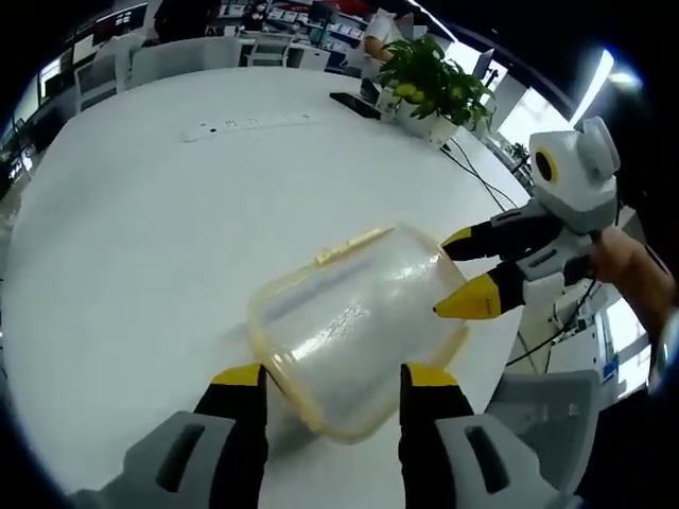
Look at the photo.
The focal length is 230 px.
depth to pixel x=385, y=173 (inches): 15.0
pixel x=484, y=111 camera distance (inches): 17.2
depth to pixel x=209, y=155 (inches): 10.3
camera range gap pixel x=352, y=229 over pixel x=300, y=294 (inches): 4.0
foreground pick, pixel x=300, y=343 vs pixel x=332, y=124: pixel x=300, y=343
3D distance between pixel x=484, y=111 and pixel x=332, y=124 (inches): 18.2
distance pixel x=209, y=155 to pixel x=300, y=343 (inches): 11.3
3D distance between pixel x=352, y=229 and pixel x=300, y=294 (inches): 5.1
